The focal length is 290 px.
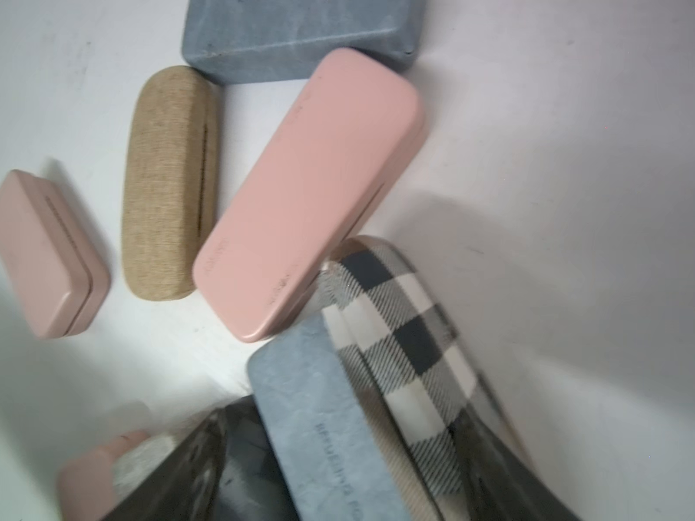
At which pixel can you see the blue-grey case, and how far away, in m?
(311, 405), 0.126 m

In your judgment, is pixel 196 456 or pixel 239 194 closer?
pixel 196 456

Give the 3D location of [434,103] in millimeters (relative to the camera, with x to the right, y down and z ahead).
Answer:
(49, -84, 170)

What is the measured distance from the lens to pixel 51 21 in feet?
1.030

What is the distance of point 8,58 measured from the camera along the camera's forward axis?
34.2 cm

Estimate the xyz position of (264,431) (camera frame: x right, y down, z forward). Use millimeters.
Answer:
(-42, 79, 143)

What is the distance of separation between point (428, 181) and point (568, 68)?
0.083 m

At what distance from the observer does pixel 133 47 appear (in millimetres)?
259

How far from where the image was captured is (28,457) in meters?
0.262

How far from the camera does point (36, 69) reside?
1.033 ft

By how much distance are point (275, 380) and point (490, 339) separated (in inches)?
4.31

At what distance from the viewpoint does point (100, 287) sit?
0.242 m

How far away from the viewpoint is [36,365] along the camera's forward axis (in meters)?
0.268

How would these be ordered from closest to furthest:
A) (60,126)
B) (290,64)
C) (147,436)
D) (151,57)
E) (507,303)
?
(507,303)
(290,64)
(147,436)
(151,57)
(60,126)

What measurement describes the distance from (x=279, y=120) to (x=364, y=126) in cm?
8.3

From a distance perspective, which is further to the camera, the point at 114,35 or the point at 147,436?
the point at 114,35

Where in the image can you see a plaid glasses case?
(402, 343)

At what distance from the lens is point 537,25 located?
0.159m

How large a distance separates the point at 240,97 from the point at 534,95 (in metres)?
0.189
